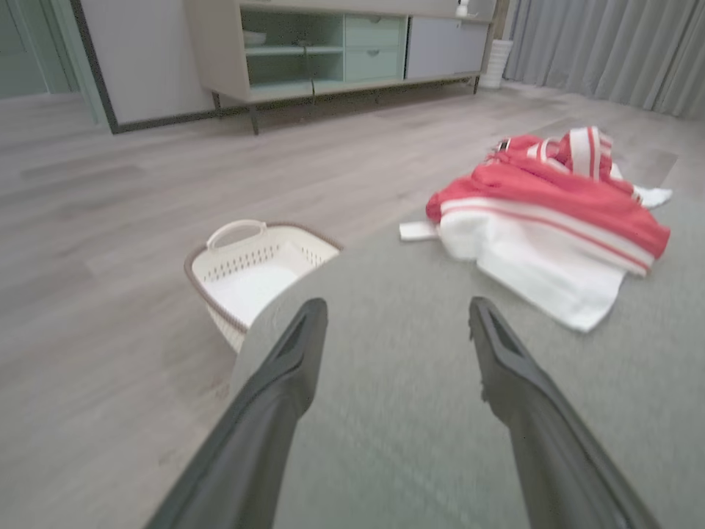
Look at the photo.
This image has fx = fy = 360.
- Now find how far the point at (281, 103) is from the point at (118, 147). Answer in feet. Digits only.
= 2.9
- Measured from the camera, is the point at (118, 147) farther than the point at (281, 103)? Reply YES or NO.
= NO
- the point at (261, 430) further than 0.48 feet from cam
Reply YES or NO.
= NO
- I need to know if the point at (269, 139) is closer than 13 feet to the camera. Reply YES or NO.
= YES
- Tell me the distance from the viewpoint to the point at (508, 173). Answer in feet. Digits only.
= 0.9
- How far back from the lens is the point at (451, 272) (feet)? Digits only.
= 0.8
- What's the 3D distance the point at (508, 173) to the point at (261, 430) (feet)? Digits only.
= 0.9
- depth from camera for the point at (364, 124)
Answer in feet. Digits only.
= 6.3
